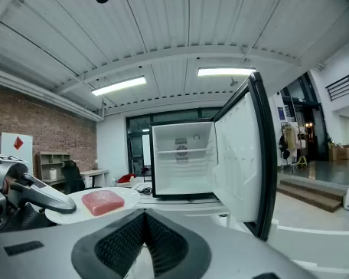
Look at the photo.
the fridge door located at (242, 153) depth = 40 cm.
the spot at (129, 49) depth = 167 cm.
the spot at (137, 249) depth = 7 cm.
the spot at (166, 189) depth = 70 cm.
